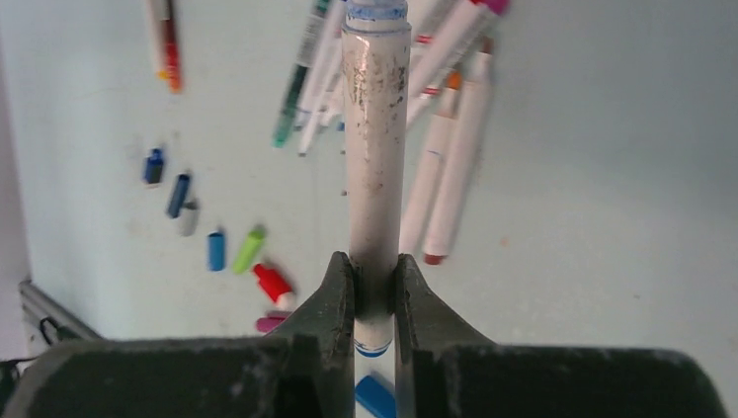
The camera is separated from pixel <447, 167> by 21 centimeters.
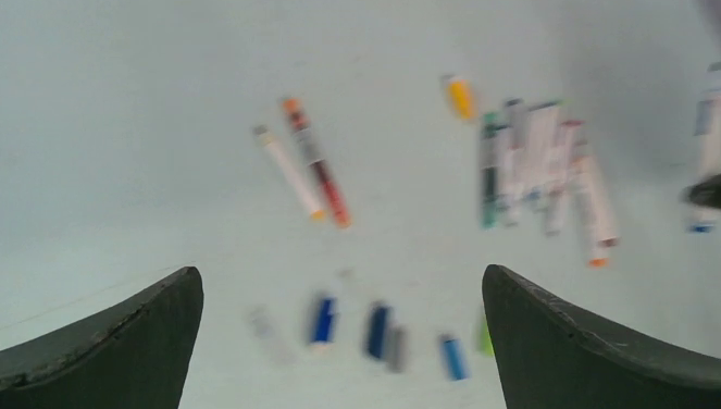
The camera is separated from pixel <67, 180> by 32 centimeters.
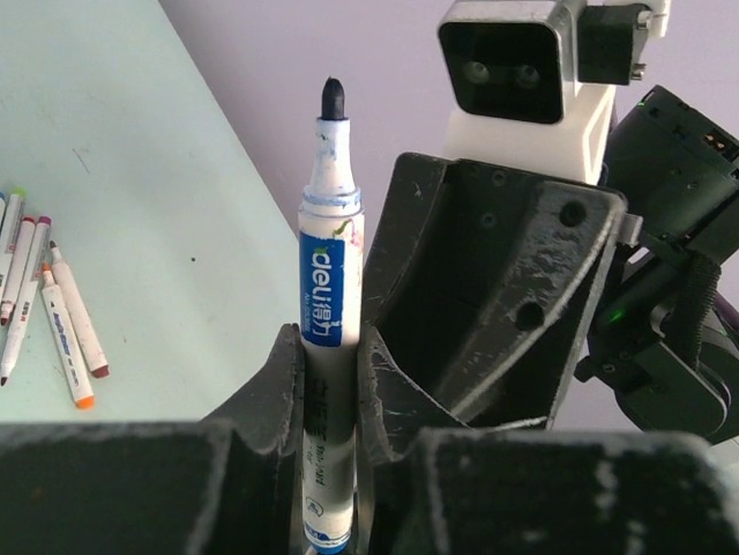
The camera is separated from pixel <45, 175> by 39 centimeters.
